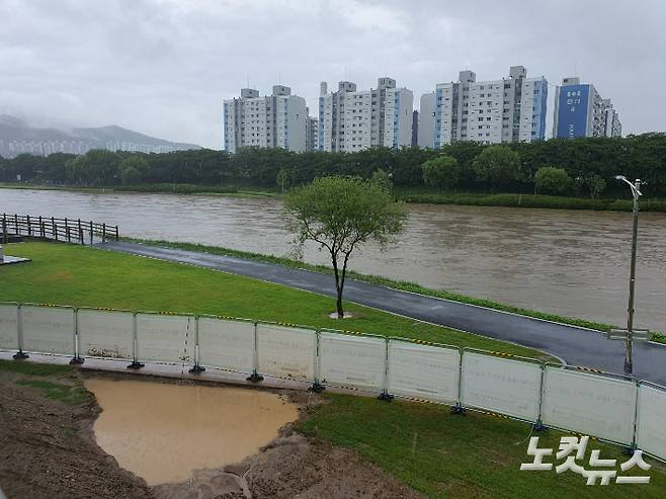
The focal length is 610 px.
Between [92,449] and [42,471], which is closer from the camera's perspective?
[42,471]

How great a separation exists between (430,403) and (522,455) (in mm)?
2409

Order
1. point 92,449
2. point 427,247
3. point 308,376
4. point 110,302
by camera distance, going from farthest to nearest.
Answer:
point 427,247
point 110,302
point 308,376
point 92,449

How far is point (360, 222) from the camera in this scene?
18656 millimetres

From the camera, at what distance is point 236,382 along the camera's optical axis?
12.7m

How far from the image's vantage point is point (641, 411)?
9.59 meters

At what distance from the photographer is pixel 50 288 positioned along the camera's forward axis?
2122cm

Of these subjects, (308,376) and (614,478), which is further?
(308,376)

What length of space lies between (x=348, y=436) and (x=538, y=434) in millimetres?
3287

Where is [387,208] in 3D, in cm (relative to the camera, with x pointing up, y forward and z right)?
(130, 1892, 169)

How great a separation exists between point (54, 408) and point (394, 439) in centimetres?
631

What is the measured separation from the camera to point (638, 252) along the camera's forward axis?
127 feet

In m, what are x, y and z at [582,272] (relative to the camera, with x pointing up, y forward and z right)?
(-1.19, 31.03, 12.77)

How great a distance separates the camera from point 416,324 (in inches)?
702

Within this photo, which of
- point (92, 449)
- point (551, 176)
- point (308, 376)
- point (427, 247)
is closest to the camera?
point (92, 449)

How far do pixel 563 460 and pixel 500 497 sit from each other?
6.05 feet

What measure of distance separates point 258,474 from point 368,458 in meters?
1.71

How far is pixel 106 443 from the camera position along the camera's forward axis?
10008mm

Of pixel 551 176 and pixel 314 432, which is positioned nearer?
pixel 314 432

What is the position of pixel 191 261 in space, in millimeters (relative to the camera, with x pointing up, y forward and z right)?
(-591, 29516, -6875)

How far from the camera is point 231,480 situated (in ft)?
29.1

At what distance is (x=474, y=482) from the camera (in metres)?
8.69

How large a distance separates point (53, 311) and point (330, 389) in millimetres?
6479
